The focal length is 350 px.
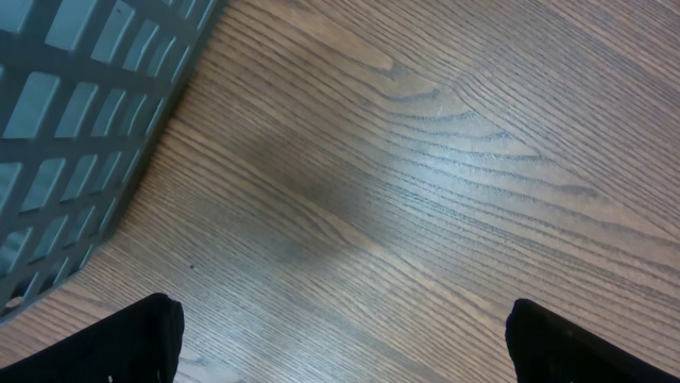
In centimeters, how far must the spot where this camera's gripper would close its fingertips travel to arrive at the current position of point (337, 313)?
19.8

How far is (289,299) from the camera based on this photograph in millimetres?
281

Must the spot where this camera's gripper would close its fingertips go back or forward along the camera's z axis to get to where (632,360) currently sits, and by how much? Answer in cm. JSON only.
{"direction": "back", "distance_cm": 3.3}

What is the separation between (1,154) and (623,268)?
0.39 metres

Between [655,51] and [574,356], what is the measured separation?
0.29m

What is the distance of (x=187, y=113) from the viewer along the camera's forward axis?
26.4 centimetres

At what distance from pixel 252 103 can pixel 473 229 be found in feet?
0.65

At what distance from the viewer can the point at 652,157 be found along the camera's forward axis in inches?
10.32

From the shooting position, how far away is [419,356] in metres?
0.28

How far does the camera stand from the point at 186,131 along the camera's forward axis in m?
0.27

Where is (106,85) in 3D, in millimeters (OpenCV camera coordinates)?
(-108, -49, 157)

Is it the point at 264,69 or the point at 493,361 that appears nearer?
the point at 264,69

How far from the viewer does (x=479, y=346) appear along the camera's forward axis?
11.14 inches

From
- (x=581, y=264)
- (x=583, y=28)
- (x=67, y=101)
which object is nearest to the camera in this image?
(x=67, y=101)

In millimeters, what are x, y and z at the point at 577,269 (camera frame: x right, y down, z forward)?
(188, 62, 274)

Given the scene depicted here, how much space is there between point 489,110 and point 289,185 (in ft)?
0.54

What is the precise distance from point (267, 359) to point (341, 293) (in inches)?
3.38

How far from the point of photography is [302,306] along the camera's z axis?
0.924 ft

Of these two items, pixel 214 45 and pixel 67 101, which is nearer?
pixel 67 101

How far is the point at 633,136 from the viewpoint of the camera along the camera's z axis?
26.0cm

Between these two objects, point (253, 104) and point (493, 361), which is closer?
point (253, 104)

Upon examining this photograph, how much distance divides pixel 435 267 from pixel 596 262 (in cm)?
12.9

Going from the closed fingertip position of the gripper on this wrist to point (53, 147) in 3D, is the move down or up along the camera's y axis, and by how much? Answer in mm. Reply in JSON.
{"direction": "up", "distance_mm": 53}

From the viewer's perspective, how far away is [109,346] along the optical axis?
7.0 cm

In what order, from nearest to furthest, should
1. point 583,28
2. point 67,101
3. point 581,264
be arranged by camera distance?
point 67,101
point 583,28
point 581,264

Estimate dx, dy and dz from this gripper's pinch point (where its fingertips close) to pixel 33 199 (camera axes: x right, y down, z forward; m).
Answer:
(-0.135, -0.030, 0.055)

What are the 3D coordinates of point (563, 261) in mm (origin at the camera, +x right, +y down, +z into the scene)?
(177, 55, 273)
